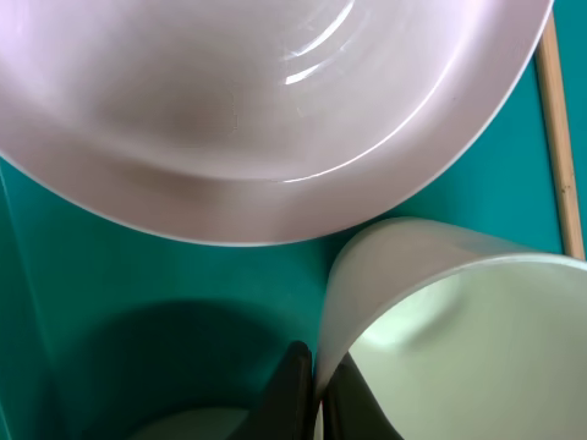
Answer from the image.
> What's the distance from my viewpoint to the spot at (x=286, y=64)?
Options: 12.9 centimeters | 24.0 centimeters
12.9 centimeters
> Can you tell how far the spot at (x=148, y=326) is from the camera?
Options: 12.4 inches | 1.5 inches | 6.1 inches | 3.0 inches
6.1 inches
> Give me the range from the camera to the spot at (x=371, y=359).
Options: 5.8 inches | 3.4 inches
5.8 inches
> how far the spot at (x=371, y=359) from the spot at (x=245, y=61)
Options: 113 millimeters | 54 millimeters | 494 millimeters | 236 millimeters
113 millimeters
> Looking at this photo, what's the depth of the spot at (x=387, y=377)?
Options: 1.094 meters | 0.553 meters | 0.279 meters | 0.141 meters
0.141 meters
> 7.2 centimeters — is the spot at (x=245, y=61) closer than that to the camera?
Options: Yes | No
No
